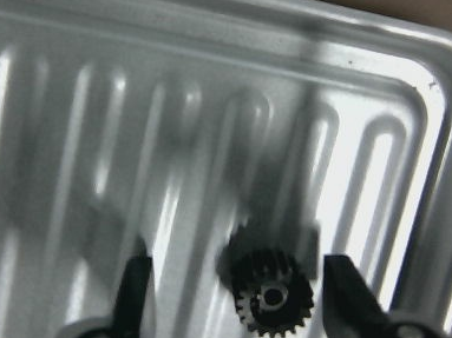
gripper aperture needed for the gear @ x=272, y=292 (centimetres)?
Around 2.1cm across.
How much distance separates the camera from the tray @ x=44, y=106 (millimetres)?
Approximately 146mm.
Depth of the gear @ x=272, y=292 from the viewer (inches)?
Depth: 6.0in.
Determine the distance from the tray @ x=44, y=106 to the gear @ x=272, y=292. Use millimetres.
About 81mm apart.
